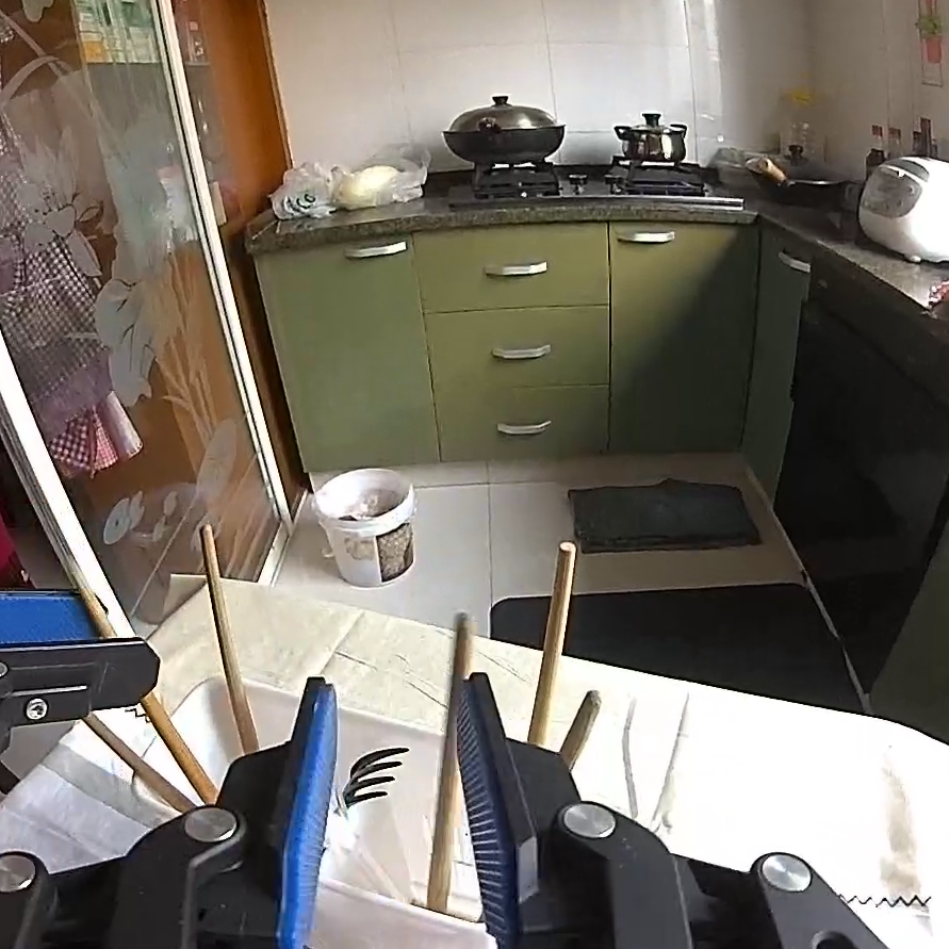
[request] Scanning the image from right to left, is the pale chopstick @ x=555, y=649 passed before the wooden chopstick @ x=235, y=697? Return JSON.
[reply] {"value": "yes"}
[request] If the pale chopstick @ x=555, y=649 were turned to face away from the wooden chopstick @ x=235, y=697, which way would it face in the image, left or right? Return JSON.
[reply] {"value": "right"}
